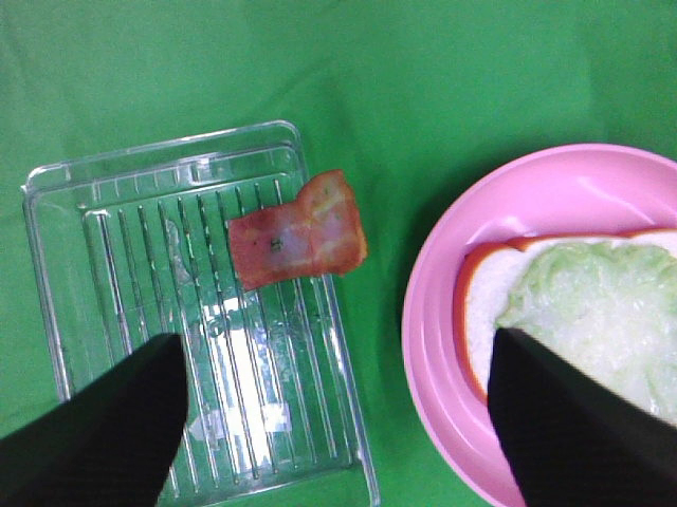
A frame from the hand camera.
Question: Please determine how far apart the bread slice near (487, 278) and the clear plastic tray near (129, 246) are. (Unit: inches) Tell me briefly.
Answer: About 8 inches, straight-line.

